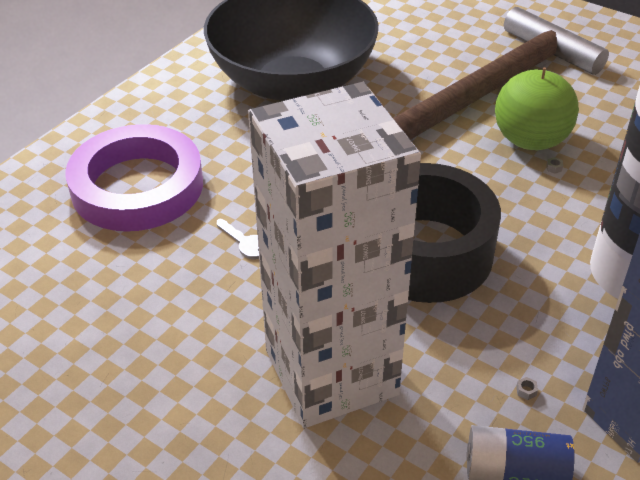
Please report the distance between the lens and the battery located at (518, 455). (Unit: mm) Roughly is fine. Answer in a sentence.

Its depth is about 547 mm.

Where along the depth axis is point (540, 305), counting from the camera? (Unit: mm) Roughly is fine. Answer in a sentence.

That's 675 mm.

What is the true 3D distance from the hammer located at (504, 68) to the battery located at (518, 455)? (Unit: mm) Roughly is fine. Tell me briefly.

Around 432 mm, point to point.

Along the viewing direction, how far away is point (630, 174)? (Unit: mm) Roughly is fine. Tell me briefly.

Approximately 616 mm.

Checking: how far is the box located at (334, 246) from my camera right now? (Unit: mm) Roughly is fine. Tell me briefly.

Roughly 493 mm from the viewpoint.

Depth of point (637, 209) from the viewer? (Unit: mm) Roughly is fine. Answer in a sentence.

The depth is 623 mm.

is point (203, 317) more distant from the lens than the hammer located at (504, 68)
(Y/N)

N

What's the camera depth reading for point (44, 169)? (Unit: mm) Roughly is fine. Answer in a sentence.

I'd say 793 mm.

